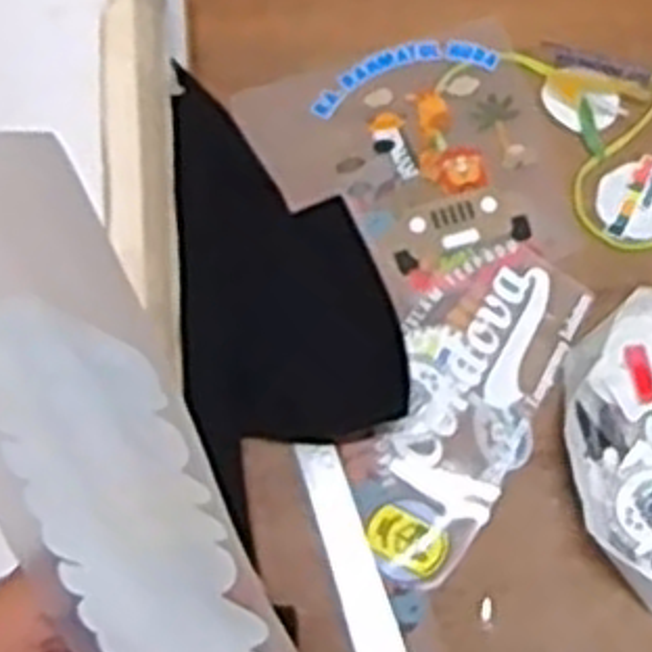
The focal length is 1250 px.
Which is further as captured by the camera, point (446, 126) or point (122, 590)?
point (446, 126)

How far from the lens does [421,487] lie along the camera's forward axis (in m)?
0.812

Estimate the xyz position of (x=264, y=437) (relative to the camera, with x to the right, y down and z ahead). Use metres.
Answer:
(-0.040, 0.073, 0.822)

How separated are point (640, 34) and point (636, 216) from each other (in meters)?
0.150

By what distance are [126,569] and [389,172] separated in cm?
60.3

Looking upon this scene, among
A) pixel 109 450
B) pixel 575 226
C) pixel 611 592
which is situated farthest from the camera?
pixel 575 226

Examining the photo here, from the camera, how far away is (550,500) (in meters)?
0.802

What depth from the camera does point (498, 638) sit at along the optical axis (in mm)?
784

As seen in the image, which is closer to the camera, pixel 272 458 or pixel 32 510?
pixel 32 510

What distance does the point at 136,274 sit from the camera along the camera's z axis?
26.87 inches

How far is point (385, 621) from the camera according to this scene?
782 mm

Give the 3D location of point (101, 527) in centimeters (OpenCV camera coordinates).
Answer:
(-5.4, 4.9, 30.8)

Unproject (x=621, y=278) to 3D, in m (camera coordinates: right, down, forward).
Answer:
(0.204, -0.032, 0.850)

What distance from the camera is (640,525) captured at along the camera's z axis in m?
0.788

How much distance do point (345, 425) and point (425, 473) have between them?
0.061 meters

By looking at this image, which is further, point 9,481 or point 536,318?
point 536,318

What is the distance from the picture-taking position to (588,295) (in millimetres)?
847

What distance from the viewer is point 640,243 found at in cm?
85.7

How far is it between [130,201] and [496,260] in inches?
10.95

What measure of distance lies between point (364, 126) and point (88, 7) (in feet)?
0.791

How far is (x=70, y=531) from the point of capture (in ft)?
1.020

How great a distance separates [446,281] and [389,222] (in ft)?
0.192

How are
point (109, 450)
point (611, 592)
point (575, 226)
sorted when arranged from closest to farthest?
point (109, 450) → point (611, 592) → point (575, 226)
